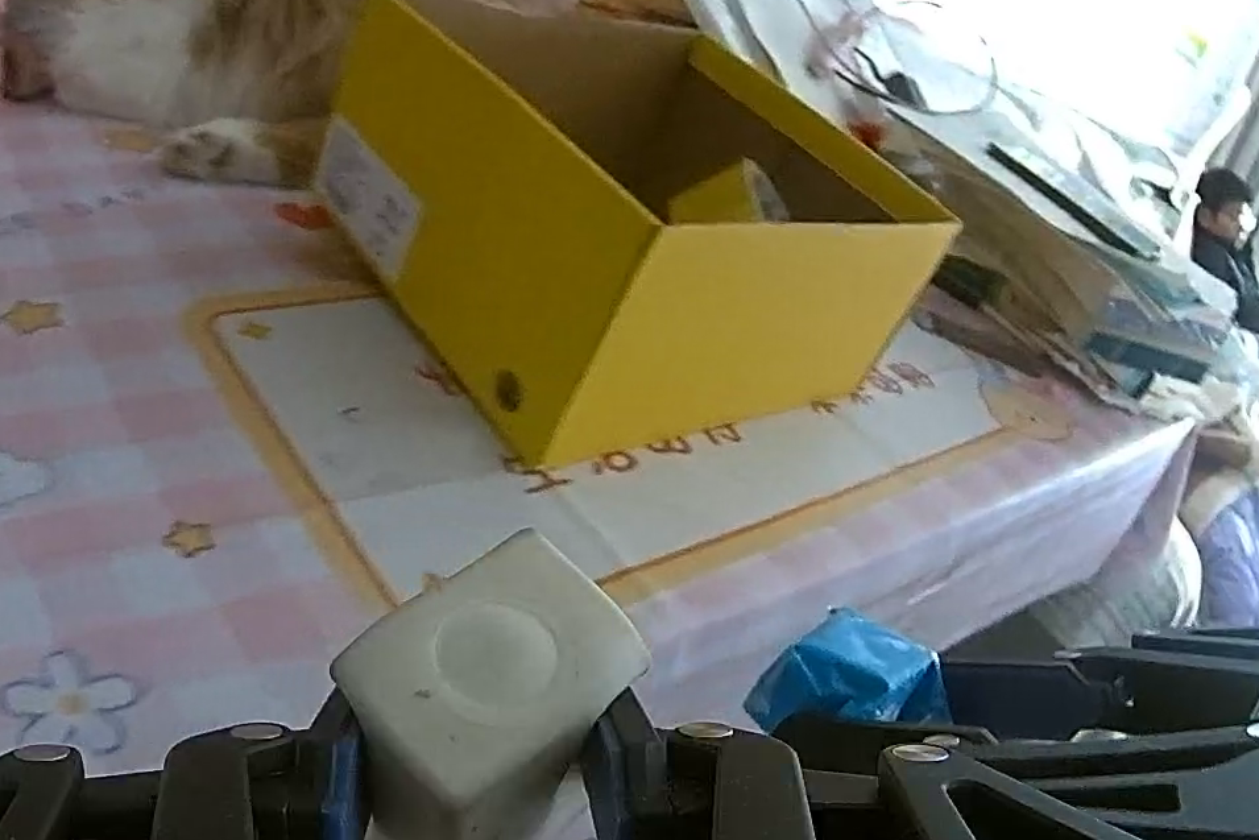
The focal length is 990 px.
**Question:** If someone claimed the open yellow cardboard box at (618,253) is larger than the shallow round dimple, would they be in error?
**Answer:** no

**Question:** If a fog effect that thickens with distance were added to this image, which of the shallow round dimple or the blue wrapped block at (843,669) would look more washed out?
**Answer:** the blue wrapped block

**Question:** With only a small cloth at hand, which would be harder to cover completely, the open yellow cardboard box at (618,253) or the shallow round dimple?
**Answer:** the open yellow cardboard box

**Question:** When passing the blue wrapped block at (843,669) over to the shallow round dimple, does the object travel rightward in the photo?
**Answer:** no

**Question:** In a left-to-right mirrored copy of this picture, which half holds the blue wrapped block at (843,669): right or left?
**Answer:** left

